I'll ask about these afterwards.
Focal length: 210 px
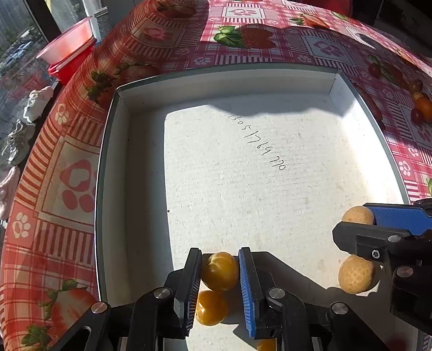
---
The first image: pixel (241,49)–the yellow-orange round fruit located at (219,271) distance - 25.4cm
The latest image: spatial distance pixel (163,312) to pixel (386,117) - 27.9cm
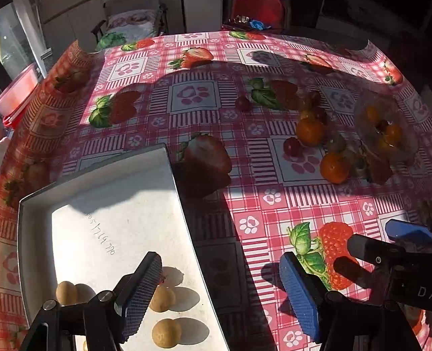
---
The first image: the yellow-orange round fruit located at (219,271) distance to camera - 10.2cm
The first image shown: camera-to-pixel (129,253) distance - 12.8cm
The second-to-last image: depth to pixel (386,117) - 17.8cm
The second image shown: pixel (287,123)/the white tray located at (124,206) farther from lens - Pixel (287,123)
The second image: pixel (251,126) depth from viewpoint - 26.1cm
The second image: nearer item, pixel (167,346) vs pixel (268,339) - Pixel (167,346)
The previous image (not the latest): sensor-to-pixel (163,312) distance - 6.6cm
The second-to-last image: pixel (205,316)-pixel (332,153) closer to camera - Pixel (205,316)
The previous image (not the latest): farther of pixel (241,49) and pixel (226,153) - Pixel (241,49)
